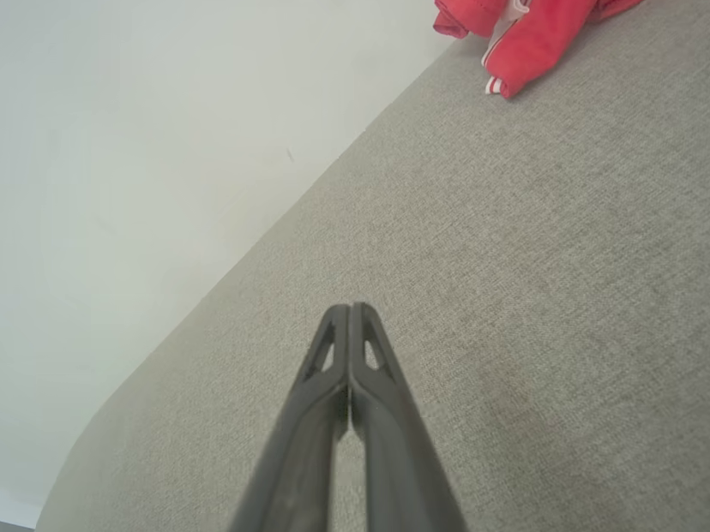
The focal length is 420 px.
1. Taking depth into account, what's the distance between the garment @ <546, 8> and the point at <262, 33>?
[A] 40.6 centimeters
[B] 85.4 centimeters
A
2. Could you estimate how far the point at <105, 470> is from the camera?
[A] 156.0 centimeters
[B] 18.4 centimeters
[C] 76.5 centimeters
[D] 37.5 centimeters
D
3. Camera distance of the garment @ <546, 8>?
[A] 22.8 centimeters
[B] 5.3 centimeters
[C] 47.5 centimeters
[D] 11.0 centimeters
A
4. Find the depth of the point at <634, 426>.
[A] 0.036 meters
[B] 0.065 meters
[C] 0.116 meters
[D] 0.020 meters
C
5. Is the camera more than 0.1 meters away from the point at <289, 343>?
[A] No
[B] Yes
B
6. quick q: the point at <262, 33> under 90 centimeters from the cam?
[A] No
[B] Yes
B
